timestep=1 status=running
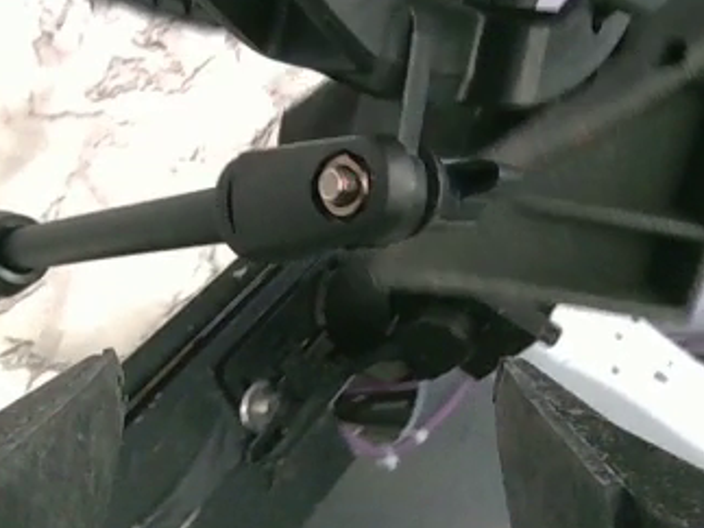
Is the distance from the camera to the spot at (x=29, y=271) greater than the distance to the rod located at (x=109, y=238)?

yep

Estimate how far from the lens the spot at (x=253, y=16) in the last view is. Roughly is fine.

That's 13 cm.

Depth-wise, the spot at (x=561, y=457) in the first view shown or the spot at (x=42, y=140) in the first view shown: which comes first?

the spot at (x=561, y=457) in the first view shown

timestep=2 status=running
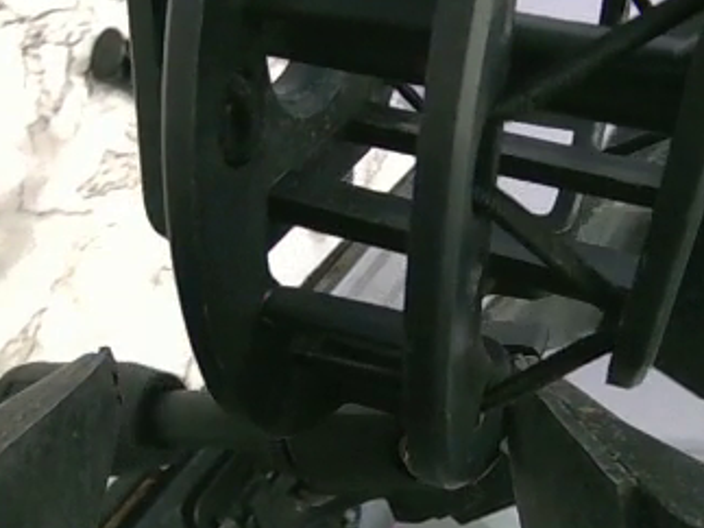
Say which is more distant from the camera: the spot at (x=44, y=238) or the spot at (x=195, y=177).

Probably the spot at (x=44, y=238).

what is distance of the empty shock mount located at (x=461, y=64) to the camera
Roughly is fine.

I'd say 8 cm.

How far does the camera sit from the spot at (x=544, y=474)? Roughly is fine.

12 cm from the camera.

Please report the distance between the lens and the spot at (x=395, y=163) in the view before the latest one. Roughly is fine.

The spot at (x=395, y=163) in the view before the latest one sits about 13 cm away.

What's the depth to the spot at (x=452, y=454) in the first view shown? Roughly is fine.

Roughly 61 cm.

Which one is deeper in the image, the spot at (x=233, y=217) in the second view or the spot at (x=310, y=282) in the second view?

It would be the spot at (x=310, y=282) in the second view.

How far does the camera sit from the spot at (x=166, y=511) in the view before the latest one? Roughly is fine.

Roughly 43 cm from the viewpoint.

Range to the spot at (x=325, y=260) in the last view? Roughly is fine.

Maybe 53 cm.

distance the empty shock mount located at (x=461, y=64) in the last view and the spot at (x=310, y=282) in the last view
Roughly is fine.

Around 44 cm, point to point.

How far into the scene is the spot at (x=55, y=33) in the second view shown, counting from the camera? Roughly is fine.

It's roughly 35 cm from the lens.

